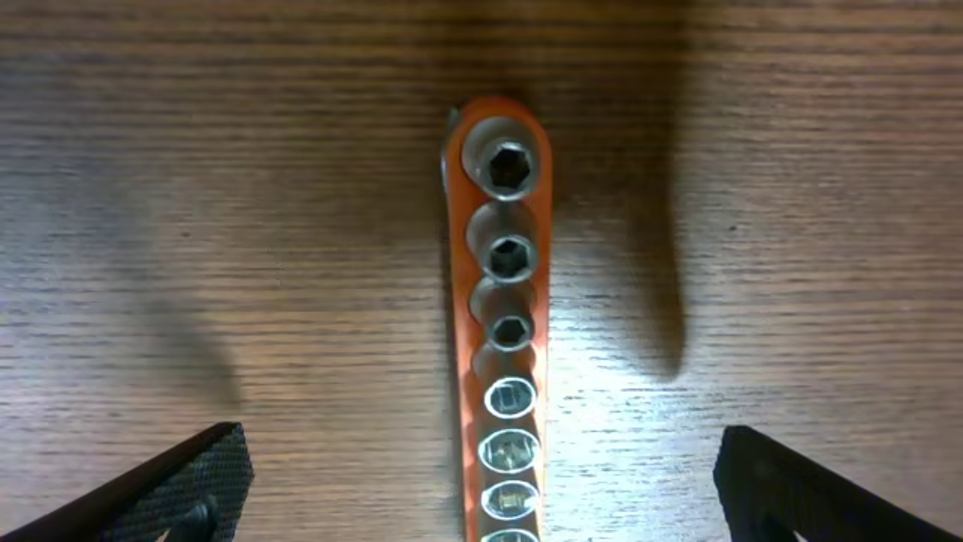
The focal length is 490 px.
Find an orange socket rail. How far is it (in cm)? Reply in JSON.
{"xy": [497, 151], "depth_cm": 6.8}
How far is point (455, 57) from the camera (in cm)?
7.7
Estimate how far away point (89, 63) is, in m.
0.07
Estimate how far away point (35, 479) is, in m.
0.11
